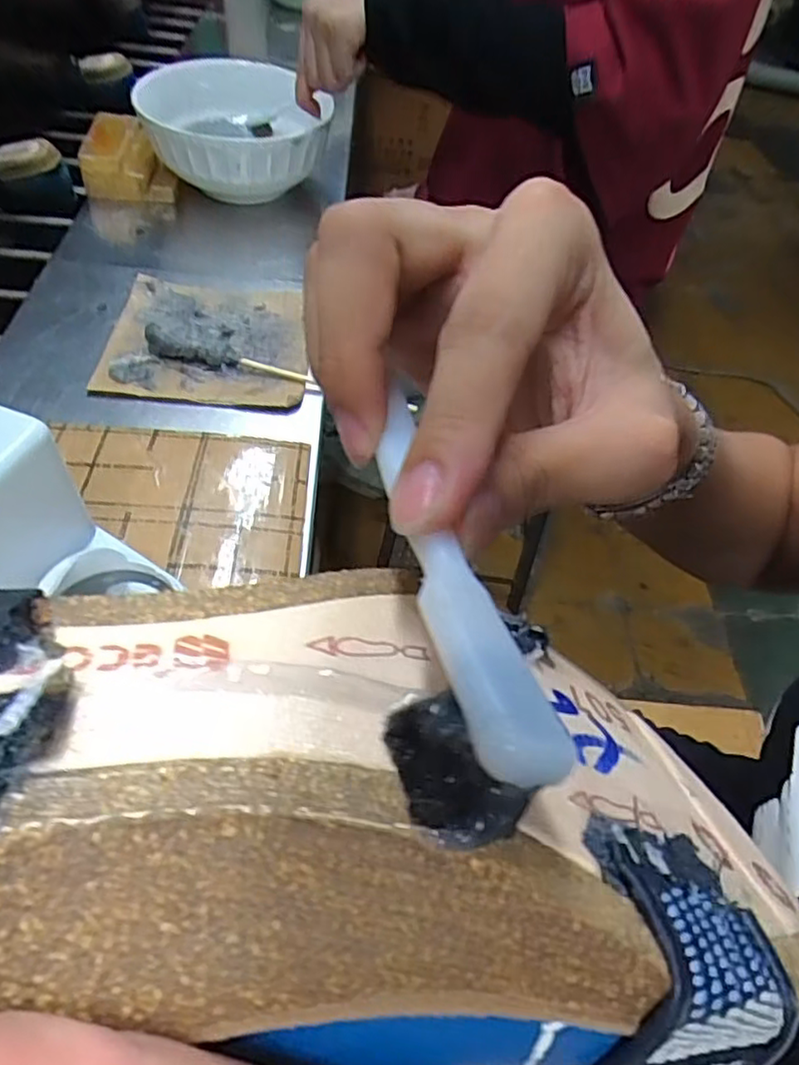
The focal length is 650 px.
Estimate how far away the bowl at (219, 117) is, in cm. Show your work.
Endpoints: (131, 105), (334, 105)
Actual span ≈ 18.8 cm
Apparent span = 334 - 131 = 203 px
Depth = focal length · actual span / apparent span = 650 · 18.8 / 203 = 60.2 cm
